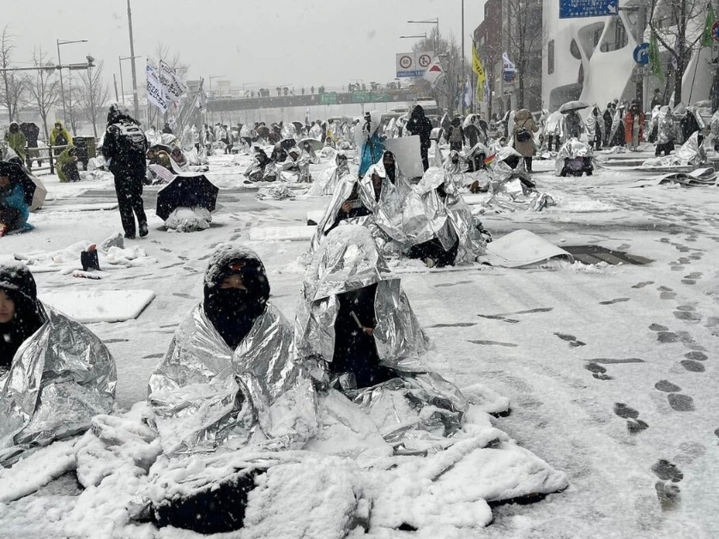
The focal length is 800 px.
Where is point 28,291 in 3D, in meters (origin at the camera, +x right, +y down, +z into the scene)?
(-1.54, 0.10, 3.64)

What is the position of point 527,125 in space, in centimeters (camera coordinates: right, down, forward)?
(447, -385, 2187)

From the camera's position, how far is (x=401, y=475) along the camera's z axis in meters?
3.10

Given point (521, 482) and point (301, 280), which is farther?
point (301, 280)

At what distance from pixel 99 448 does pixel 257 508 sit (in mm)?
936

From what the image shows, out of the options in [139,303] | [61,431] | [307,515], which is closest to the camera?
[307,515]

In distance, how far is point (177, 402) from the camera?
11.4ft

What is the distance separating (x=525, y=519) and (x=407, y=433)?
0.76m

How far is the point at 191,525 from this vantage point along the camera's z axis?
276cm

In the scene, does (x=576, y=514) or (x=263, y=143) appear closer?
(x=576, y=514)

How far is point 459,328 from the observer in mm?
5684

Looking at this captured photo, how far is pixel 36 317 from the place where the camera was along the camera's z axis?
3717mm

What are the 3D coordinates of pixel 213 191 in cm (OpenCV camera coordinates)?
(-208, -110, 1125)

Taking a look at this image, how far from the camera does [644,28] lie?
3903 centimetres

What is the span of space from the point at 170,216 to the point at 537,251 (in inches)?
210

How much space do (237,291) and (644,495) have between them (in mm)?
1868

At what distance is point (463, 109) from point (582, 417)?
50650mm

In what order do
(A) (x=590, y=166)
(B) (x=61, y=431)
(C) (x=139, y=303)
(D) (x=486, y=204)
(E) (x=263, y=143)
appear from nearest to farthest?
(B) (x=61, y=431), (C) (x=139, y=303), (D) (x=486, y=204), (A) (x=590, y=166), (E) (x=263, y=143)

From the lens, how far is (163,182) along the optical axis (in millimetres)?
13386

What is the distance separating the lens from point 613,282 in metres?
7.03

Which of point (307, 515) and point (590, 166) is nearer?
point (307, 515)

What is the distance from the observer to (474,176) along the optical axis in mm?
14403

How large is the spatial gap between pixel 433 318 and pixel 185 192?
616 centimetres
